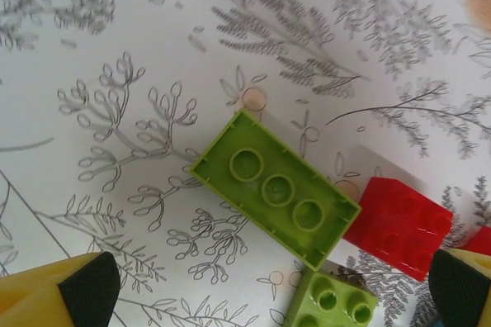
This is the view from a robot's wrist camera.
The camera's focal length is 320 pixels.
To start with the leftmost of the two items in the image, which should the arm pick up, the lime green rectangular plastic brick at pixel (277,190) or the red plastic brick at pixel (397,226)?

the lime green rectangular plastic brick

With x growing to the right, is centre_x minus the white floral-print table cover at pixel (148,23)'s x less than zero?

no

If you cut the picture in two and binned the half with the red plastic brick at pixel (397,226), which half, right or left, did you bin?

right

